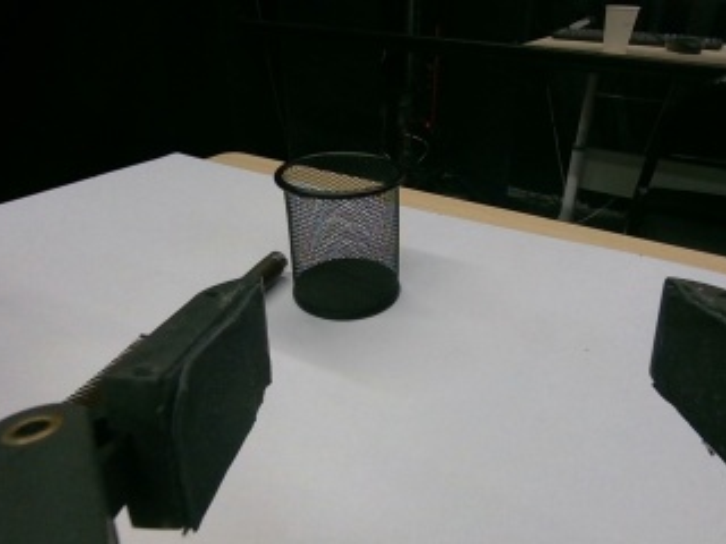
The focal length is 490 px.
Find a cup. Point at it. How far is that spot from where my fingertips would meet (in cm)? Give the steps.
Where the fingertips would meet: at (455, 308), depth ≈ 11.2 cm
Cup: at (341, 198), depth ≈ 30.6 cm
Forward = object depth - fingertip depth = 30.6 - 11.2 = 19.4 cm
Right of the fingertips ≈ -5.5 cm
Down from the fingertips ≈ -5.4 cm
Total distance = √(forward² + right² + down²) = √(19.4² + (-5.5)² + (-5.4)²) = 20.9 cm
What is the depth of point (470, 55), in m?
1.107
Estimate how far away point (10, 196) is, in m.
1.150
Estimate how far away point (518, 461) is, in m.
0.254
